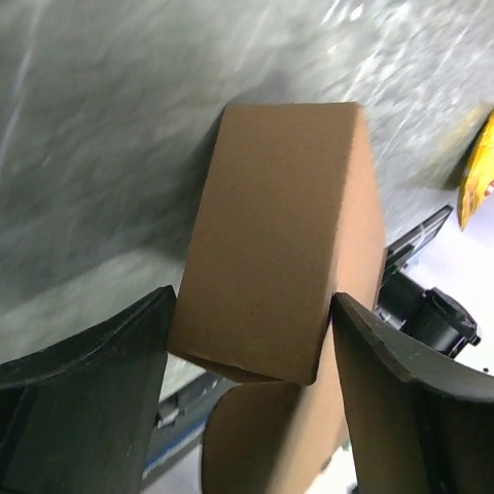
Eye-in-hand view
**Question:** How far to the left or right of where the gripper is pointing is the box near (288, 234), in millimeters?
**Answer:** right by 12

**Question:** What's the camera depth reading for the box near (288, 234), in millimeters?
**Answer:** 132

